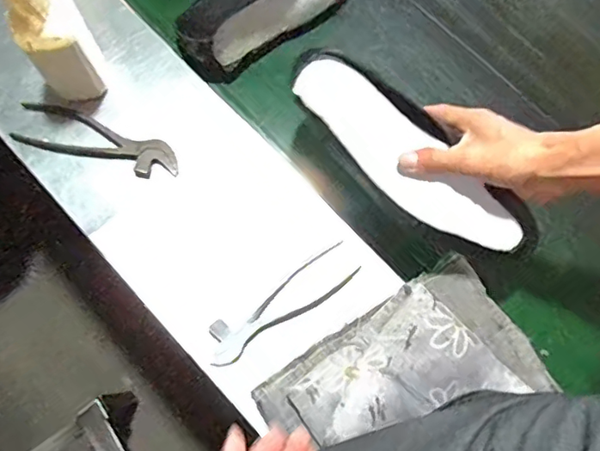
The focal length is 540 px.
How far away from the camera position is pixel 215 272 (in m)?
0.59

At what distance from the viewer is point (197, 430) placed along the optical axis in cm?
127.8

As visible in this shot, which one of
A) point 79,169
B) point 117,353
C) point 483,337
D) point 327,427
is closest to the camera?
point 327,427

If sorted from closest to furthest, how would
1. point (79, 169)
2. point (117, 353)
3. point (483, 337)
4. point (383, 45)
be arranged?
point (483, 337), point (79, 169), point (383, 45), point (117, 353)

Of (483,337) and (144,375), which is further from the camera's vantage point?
(144,375)

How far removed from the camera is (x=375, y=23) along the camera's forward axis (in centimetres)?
73.1

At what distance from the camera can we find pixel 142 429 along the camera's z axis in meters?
1.21

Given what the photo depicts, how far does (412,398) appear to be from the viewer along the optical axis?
51.9 cm

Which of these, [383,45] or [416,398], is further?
[383,45]

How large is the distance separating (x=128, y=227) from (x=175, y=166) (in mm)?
88

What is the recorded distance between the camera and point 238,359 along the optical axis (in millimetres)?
567

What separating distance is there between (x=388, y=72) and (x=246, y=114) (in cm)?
19.8

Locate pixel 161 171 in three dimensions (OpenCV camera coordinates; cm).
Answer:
(-16.0, -6.2, 62.0)

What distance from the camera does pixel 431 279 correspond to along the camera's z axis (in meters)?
0.56

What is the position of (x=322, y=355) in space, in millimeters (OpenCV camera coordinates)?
(23, 132, 560)

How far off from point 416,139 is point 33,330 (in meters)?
1.06

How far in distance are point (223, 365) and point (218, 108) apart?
293 mm

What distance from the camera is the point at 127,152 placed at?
621mm

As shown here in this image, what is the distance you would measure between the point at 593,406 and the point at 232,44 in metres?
0.52

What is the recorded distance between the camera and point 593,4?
0.76 meters

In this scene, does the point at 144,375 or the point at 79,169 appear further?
the point at 144,375

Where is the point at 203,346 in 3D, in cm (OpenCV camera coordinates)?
(-10.0, 12.4, 56.6)

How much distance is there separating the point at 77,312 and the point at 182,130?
776mm
